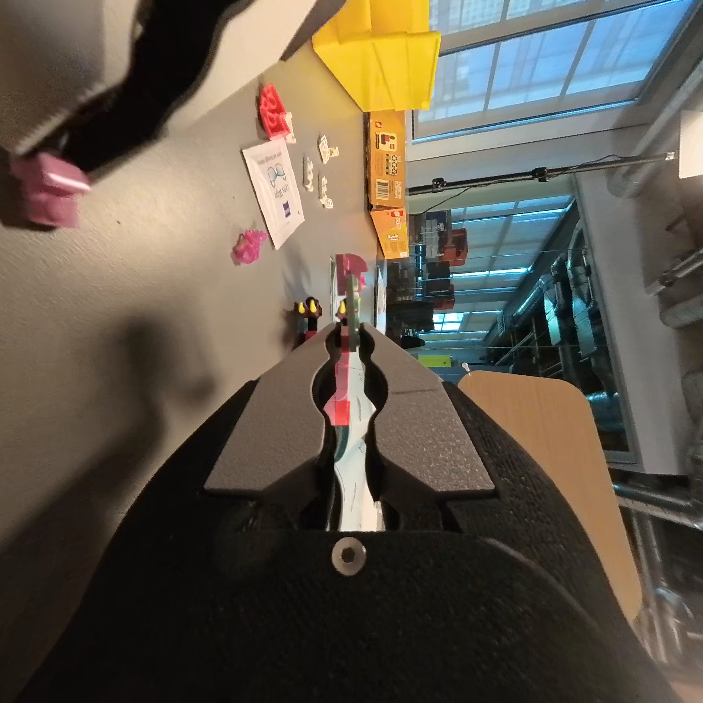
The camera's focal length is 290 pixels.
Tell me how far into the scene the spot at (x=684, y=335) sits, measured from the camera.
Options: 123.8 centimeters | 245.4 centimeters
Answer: 245.4 centimeters
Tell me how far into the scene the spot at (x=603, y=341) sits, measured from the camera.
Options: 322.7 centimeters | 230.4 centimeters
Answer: 322.7 centimeters
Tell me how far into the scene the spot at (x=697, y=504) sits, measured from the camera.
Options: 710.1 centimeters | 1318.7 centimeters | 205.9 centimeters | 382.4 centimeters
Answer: 205.9 centimeters
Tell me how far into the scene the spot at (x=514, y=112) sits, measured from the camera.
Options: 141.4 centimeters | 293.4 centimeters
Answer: 293.4 centimeters
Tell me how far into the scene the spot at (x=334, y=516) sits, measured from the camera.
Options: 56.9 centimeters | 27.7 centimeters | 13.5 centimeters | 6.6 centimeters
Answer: 27.7 centimeters
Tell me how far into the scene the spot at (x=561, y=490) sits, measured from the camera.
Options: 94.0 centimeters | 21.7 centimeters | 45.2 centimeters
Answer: 45.2 centimeters
